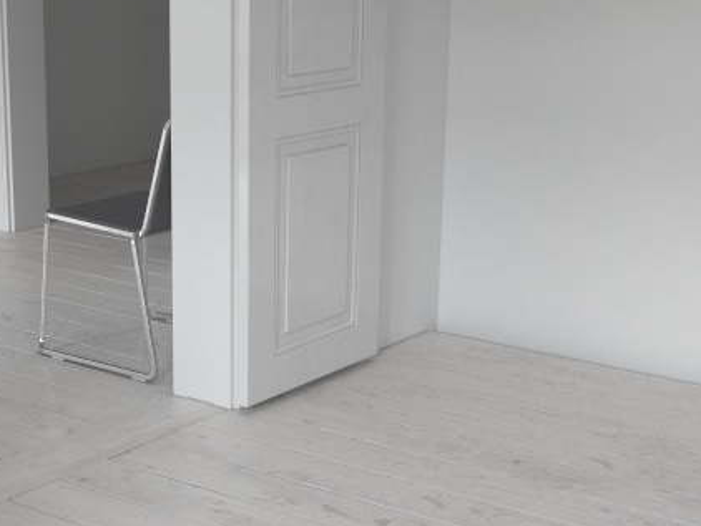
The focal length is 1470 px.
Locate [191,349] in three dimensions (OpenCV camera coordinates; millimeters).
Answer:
(-458, 249, 4234)

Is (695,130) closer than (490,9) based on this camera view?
Yes

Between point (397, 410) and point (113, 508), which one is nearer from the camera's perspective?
point (113, 508)

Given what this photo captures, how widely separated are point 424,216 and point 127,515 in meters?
1.82

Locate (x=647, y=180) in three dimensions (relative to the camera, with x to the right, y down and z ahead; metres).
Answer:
(0.91, -0.26, 4.57)

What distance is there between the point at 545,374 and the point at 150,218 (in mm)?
1312

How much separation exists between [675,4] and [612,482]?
5.01 feet

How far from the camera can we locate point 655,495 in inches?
143

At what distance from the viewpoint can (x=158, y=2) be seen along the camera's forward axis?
8159 mm

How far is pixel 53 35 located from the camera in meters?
7.54

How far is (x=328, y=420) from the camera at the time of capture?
13.5 feet

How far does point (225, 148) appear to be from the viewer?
4028mm

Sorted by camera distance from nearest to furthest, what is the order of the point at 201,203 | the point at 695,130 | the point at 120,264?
the point at 201,203 < the point at 695,130 < the point at 120,264

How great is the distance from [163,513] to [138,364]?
1185mm

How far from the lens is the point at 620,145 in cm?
459

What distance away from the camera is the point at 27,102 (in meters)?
6.36

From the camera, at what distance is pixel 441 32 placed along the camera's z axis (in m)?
4.83

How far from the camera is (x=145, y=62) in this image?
8137 mm

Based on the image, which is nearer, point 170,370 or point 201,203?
point 201,203

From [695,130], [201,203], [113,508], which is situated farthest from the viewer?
[695,130]

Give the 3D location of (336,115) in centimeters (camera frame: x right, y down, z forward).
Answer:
(-4, -43, 429)

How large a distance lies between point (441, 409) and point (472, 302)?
826 mm

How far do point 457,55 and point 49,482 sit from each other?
2.06 meters
